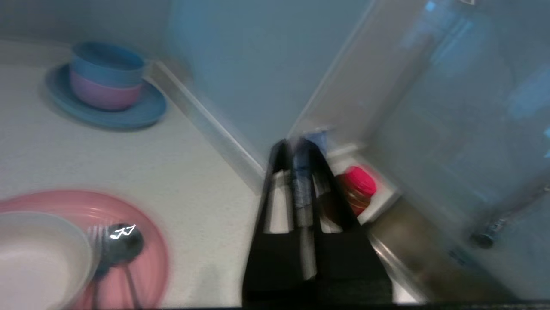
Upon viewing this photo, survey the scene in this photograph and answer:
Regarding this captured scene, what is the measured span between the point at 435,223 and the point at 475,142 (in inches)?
10.76

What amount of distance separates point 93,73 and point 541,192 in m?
1.096

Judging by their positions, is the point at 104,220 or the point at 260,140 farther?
the point at 260,140

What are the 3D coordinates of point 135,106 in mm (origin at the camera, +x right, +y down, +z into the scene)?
(-269, -102, 544)

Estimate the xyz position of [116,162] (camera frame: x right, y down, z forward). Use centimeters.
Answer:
(-24.4, 0.6, 43.5)

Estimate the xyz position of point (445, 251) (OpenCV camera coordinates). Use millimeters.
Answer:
(528, 283, 844)

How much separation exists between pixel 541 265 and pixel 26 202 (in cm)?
116.8

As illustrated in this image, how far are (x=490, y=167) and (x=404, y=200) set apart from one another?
0.859 feet

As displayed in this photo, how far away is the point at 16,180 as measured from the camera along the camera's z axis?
346mm

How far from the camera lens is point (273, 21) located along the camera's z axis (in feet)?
1.539

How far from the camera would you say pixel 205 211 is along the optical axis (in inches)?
17.36

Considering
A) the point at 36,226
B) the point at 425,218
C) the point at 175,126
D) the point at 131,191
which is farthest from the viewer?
the point at 425,218

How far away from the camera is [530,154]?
0.767 metres

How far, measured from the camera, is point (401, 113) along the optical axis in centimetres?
95.9

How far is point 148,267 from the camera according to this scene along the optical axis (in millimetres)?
328

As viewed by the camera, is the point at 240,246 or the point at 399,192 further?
the point at 399,192

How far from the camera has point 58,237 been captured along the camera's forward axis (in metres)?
0.285

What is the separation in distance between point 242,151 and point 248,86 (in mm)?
125

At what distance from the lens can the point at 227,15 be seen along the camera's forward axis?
0.534 metres

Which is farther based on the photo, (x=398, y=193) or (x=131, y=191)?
(x=398, y=193)

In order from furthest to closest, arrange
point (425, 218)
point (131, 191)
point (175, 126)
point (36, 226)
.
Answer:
1. point (425, 218)
2. point (175, 126)
3. point (131, 191)
4. point (36, 226)

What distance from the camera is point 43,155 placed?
1.275ft

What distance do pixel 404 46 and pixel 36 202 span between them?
68.1cm
